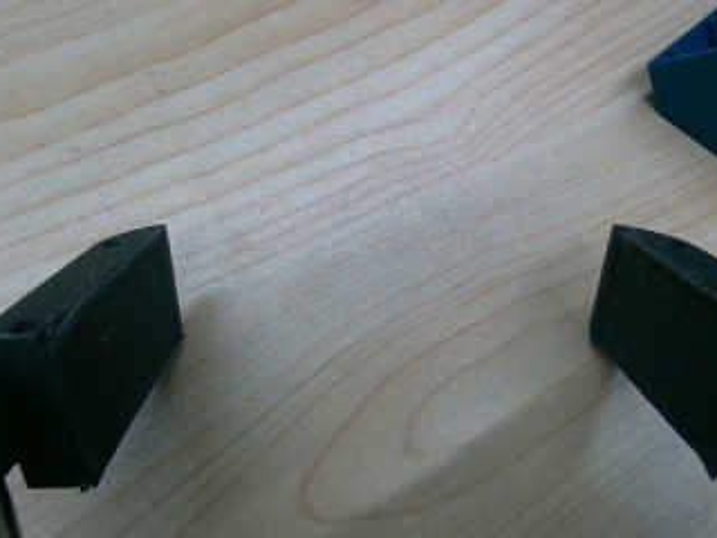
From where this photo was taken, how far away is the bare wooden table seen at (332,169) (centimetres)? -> 11.7 cm
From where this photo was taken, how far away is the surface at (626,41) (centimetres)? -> 13.3 cm
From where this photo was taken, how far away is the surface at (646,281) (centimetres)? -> 7.7 cm
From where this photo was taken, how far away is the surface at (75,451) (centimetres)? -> 6.4 cm
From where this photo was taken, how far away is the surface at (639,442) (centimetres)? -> 9.3 cm
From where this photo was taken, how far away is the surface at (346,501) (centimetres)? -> 8.9 cm
